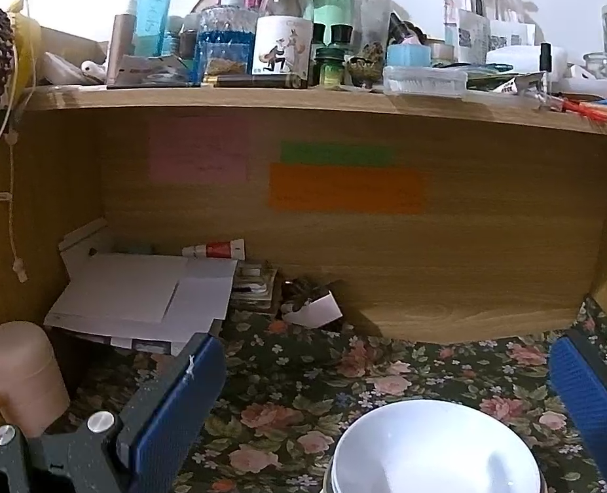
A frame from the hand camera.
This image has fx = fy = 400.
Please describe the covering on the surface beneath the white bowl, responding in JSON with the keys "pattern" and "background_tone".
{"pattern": "floral", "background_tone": "dark"}
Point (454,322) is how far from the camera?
Approximately 57.7 centimeters.
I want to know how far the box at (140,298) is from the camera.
Approximately 41.5 centimeters.
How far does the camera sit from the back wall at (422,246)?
Approximately 54.6 centimeters.
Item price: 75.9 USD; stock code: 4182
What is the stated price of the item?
The stated price of the item is 75.9 USD.
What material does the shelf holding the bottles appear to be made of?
The shelf appears to be made of wood or a wood-effect board.
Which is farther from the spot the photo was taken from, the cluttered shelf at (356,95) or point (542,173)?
Point (542,173).
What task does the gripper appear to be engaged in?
The open gripper appears to be approaching the white bowl, possibly in order to pick it up.
